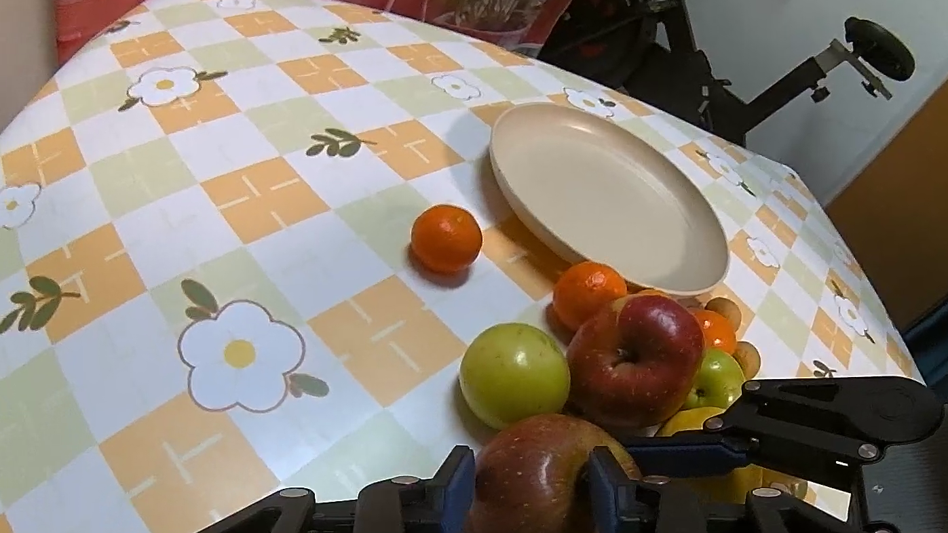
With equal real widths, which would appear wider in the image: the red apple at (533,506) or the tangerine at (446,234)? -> the red apple
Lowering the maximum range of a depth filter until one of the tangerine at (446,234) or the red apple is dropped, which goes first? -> the tangerine
